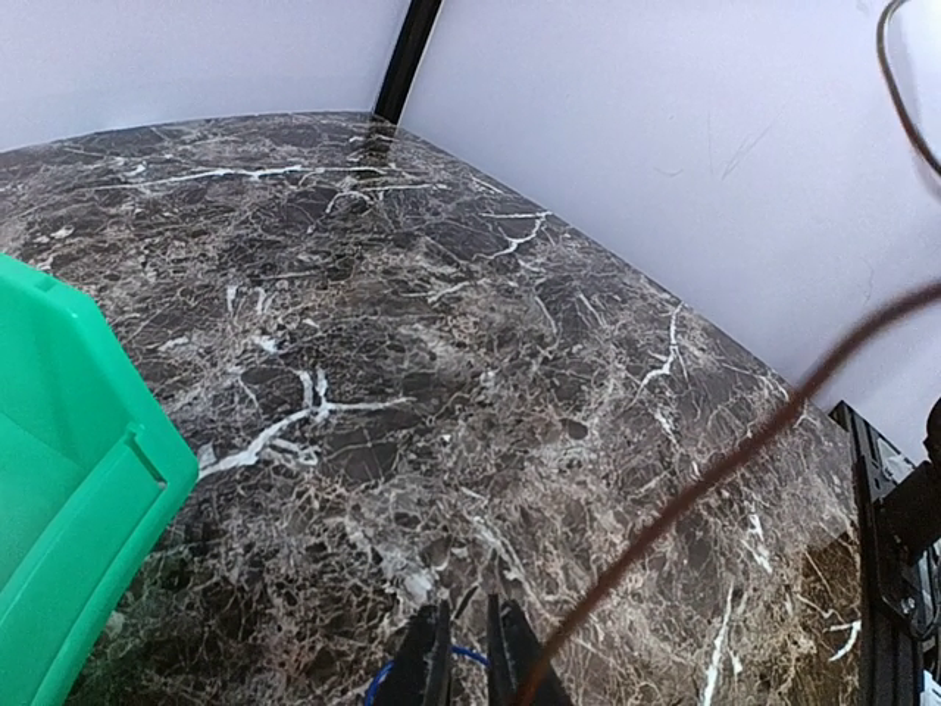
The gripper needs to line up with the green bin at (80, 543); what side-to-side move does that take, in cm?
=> left: 10.1
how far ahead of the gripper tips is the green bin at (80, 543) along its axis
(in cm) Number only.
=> 0.8
